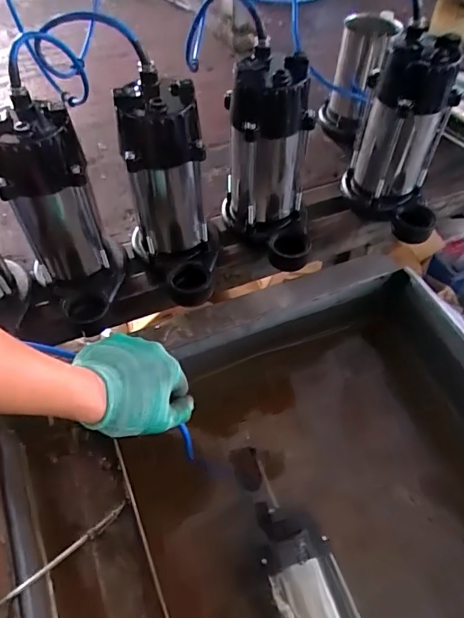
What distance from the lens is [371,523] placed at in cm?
57.0

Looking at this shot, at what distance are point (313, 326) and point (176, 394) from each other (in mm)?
250

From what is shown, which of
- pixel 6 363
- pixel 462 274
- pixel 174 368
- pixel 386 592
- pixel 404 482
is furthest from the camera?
pixel 462 274

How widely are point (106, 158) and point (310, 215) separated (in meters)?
0.365

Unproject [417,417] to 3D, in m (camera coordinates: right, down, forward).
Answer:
(0.240, 0.140, 0.617)

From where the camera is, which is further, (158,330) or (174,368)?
(158,330)

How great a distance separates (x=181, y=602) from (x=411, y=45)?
692 mm

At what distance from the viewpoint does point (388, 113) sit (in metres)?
0.604

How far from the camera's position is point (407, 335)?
63.4 centimetres

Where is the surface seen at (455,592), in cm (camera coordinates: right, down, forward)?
(24.4, 30.9, 52.0)

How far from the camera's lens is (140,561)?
43.8 cm

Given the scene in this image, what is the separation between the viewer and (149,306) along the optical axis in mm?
644

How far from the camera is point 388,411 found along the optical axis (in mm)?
626

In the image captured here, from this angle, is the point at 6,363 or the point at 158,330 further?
the point at 158,330

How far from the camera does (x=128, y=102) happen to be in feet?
1.616

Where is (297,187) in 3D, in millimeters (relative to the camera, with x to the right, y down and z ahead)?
(88, -163, 638)

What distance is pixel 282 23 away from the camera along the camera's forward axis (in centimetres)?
105.1

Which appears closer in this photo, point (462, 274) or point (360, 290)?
point (360, 290)

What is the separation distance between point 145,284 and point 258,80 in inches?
11.19

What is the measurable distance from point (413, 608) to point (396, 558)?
0.163 ft

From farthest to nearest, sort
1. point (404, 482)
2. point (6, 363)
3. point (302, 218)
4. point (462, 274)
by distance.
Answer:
point (462, 274)
point (302, 218)
point (404, 482)
point (6, 363)

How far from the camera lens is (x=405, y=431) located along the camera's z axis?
24.18 inches

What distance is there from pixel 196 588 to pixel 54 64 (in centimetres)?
65.6
